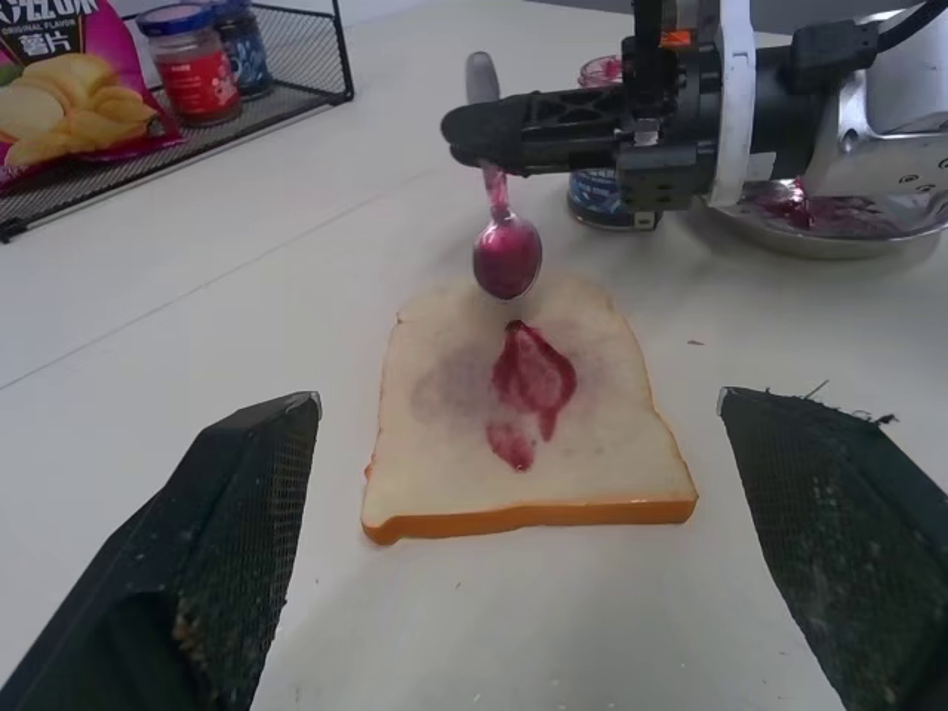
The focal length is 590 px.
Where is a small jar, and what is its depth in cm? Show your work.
Location: (185, 45)
Endpoints: (160, 75), (223, 54)
Apparent size = √((223 − 160)² + (75 − 54)²) = 66 px
True size ≈ 5.2 cm
Distance from the camera = focal length × true size ÷ apparent size = 590 × 5.2 ÷ 66 = 46.5 cm
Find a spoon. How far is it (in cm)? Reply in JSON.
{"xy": [508, 251], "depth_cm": 22.6}
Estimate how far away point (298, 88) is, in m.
0.553
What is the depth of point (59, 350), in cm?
27.7
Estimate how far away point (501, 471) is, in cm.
19.6
